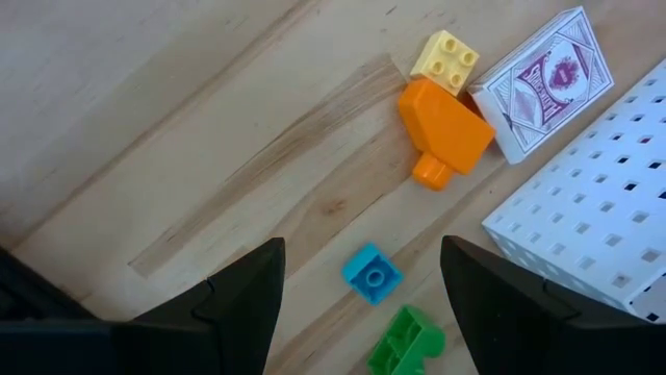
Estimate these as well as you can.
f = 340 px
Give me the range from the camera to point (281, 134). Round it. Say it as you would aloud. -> Twenty-three centimetres.
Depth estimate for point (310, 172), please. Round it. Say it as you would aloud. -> Twenty-four centimetres.
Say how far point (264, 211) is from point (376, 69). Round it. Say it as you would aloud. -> Thirteen centimetres.
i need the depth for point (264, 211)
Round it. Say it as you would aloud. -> Twenty-five centimetres.
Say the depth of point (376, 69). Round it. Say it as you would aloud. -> Twenty-three centimetres.
